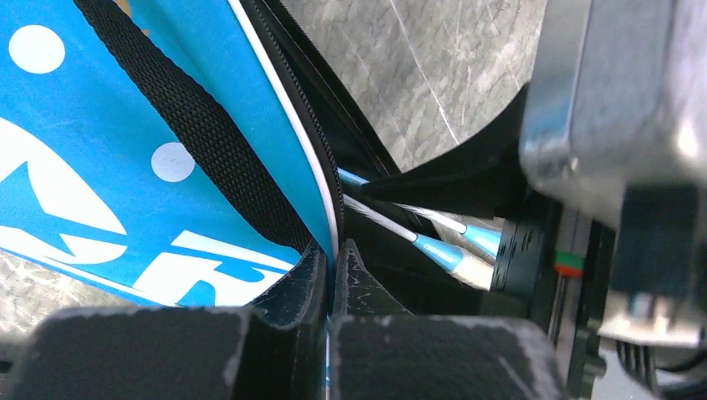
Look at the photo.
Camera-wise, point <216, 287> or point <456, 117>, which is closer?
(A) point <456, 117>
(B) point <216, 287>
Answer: B
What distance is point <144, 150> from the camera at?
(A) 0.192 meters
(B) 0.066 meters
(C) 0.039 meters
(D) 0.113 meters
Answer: A
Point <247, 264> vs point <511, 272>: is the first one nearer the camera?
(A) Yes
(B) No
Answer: B
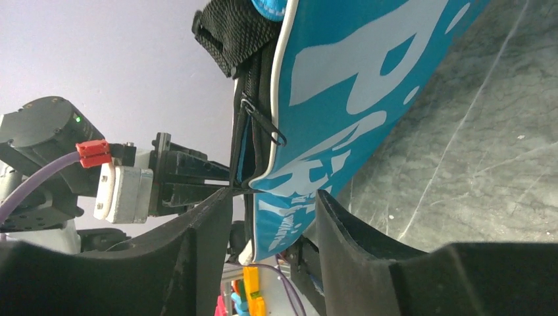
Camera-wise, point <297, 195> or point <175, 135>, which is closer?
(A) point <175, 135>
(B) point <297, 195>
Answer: B
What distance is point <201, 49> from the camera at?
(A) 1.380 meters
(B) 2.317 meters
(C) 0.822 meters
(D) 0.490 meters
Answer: C
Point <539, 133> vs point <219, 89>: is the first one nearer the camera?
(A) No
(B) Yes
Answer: B
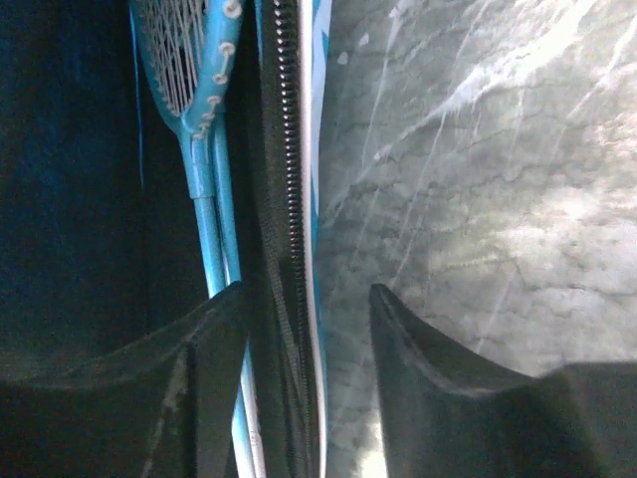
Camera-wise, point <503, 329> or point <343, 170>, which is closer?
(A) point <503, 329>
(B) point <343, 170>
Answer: A
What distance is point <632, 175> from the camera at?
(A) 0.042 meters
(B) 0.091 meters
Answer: B
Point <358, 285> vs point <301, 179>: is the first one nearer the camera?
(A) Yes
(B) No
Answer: B
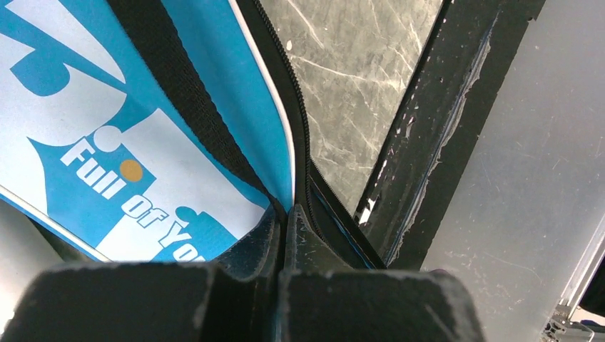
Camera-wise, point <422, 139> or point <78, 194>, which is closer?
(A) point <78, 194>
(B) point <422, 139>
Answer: A
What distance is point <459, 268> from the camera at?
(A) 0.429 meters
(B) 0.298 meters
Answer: A
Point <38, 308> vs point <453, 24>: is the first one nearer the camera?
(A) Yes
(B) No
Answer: A
